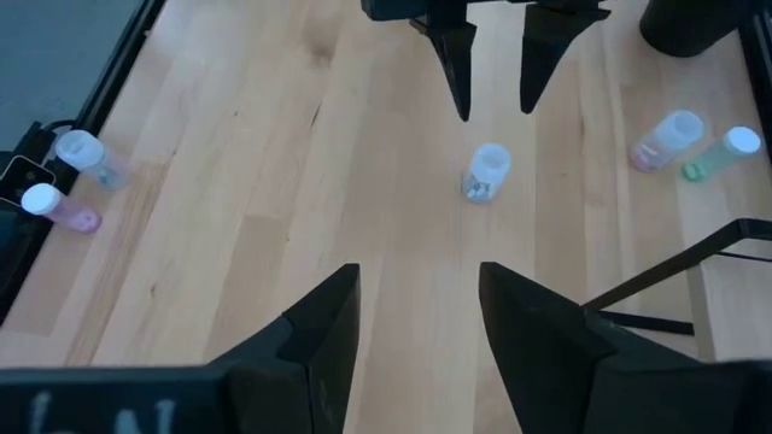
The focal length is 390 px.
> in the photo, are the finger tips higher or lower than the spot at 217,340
Higher.
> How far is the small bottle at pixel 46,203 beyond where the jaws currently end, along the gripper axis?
21 centimeters.
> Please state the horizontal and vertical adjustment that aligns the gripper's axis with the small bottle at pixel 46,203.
Left by 30 centimeters, down by 5 centimeters.
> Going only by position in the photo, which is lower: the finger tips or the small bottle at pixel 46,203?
The finger tips.
